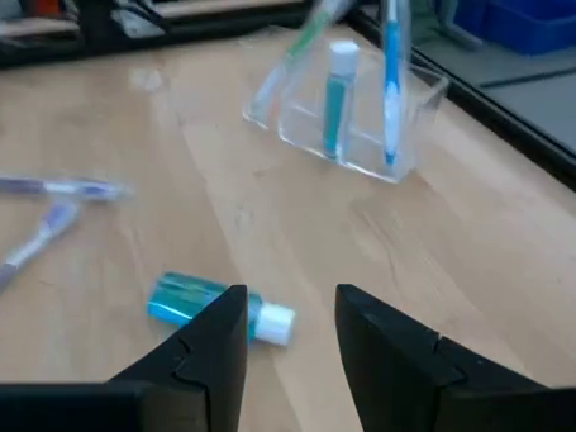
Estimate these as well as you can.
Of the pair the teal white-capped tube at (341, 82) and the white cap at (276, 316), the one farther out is the teal white-capped tube.
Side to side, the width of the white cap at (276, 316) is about 0.020 meters.
